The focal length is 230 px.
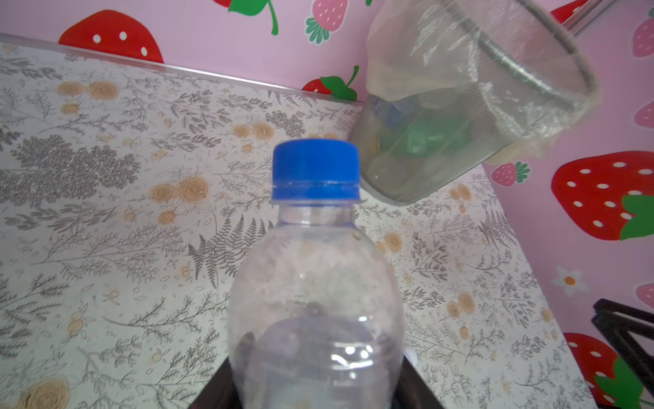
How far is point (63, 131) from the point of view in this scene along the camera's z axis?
335 millimetres

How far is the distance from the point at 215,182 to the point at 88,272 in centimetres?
18.6

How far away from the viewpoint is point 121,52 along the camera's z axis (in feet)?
1.386

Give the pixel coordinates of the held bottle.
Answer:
[315, 283]

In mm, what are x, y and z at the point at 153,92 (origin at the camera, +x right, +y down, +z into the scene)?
(-293, -198, 404)

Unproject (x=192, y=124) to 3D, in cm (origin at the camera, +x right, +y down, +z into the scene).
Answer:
(-22.3, -14.5, 40.4)

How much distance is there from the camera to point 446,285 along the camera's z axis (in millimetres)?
434

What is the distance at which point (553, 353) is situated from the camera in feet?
1.477

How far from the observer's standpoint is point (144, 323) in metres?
0.278

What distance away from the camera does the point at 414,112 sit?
1.063ft

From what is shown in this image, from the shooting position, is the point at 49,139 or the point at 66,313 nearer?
the point at 66,313

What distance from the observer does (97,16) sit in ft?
1.228

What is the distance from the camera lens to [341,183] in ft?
0.248

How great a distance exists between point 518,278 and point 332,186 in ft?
2.046

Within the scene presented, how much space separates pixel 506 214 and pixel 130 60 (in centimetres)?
92.5

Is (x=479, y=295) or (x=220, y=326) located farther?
(x=479, y=295)

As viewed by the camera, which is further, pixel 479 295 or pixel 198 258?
pixel 479 295

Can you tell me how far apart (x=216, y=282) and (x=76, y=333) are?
0.488ft
